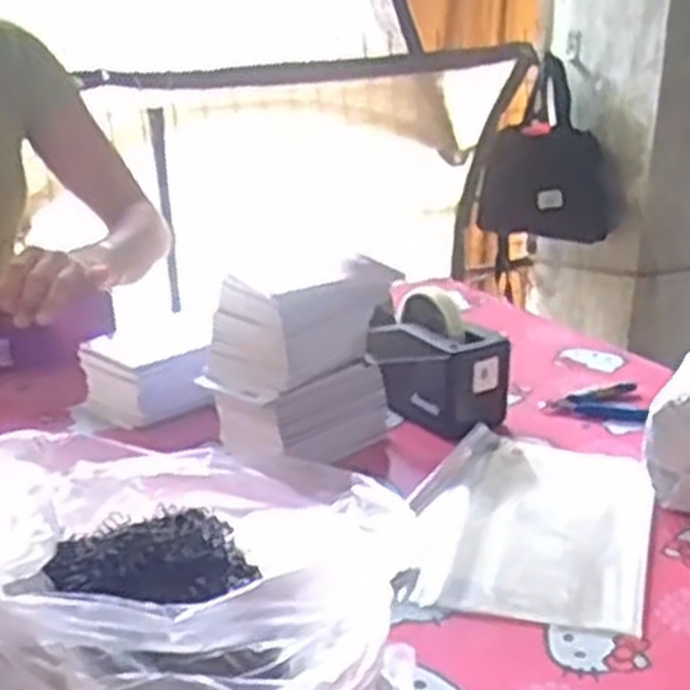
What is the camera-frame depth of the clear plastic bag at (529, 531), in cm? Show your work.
Opposite edges: (414, 531), (652, 531)
True size across the view ≈ 19.8 cm
Apparent size = 652 - 414 = 238 px
Focal length ≈ 1050 px
Distance = focal length * true size / apparent size = 1050 * 19.8 / 238 = 87.4 cm
